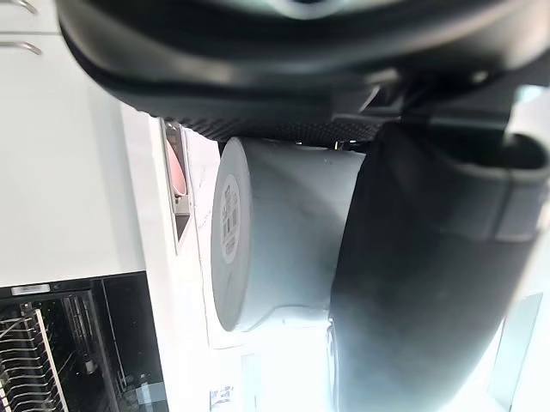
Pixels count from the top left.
1. is point [78, 326] closer than 100 cm to the camera
(yes/no)
Yes
2. is point [66, 160] closer than 100 cm to the camera
(yes/no)
Yes
3. is point [526, 42] closer than 8 cm to the camera
(yes/no)
Yes
4. is point [388, 249] closer than 2 cm to the camera
(yes/no)
No
5. is point [271, 124] closer than 15 cm to the camera
(yes/no)
Yes
6. is point [339, 218] closer than 3.3 cm to the camera
(yes/no)
No
